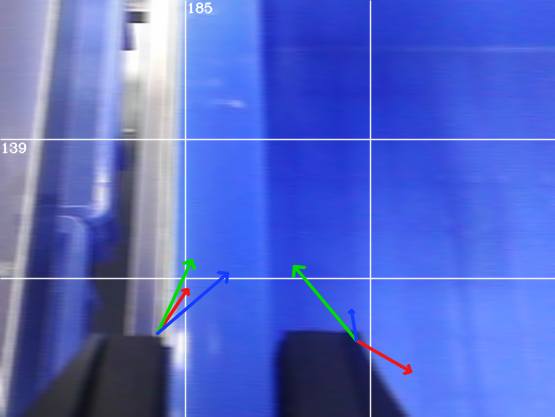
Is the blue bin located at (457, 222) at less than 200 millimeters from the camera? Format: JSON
{"estimate": false}
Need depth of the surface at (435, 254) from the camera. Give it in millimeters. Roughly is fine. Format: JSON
{"estimate_mm": 293}
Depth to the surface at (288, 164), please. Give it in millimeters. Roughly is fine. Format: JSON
{"estimate_mm": 303}
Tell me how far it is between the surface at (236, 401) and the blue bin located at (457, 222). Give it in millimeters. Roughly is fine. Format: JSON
{"estimate_mm": 218}
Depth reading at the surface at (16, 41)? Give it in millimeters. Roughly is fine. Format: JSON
{"estimate_mm": 291}
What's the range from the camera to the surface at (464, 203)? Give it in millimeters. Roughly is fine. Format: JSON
{"estimate_mm": 304}
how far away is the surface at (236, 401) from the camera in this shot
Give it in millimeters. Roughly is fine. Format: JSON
{"estimate_mm": 97}
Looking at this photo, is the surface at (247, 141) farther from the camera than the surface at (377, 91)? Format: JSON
{"estimate": false}
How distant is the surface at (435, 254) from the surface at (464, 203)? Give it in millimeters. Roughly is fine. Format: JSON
{"estimate_mm": 27}
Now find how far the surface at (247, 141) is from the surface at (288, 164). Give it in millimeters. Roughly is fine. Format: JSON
{"estimate_mm": 180}
